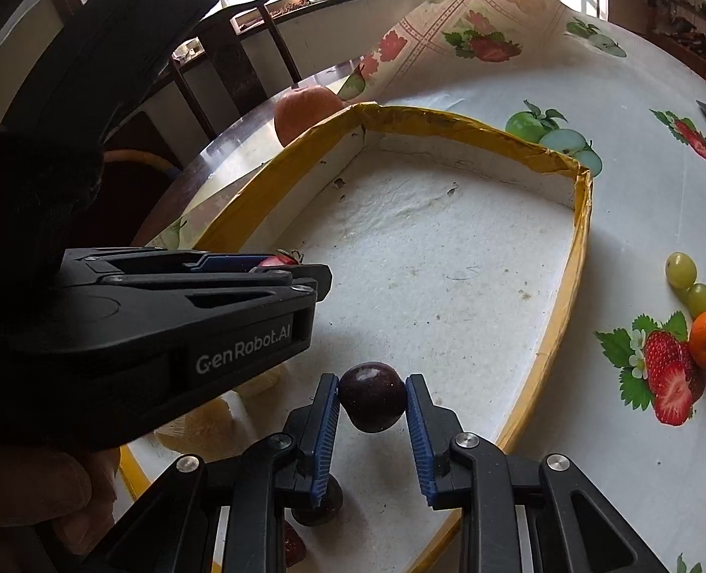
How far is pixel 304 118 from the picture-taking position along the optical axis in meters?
0.243

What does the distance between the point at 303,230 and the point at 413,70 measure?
0.784 feet

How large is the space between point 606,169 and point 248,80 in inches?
42.03

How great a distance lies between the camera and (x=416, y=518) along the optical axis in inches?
4.14

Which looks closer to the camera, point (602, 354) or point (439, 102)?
point (602, 354)

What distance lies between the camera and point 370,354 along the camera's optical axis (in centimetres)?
15.6

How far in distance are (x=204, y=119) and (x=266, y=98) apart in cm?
23.0

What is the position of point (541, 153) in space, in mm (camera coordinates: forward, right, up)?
(158, 119, 88)

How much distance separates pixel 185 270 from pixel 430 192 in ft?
0.531

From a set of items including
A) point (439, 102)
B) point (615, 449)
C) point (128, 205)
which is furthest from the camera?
point (128, 205)

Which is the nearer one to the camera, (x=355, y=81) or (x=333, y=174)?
(x=333, y=174)

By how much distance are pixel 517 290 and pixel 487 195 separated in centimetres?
7.6

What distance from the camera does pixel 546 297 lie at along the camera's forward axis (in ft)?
0.470

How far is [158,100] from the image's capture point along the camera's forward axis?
0.766m

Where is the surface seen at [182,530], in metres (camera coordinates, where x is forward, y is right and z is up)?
(0.042, -0.037, -0.050)

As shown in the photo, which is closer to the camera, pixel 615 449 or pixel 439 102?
pixel 615 449

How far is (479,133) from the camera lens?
181mm

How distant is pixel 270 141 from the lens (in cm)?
39.2

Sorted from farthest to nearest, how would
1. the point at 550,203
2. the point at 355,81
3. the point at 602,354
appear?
the point at 355,81
the point at 550,203
the point at 602,354

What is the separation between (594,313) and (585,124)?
0.184m

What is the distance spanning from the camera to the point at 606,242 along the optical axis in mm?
151

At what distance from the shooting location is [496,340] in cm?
14.1

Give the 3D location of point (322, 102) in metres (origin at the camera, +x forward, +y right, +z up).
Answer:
(0.241, -0.029, 0.165)
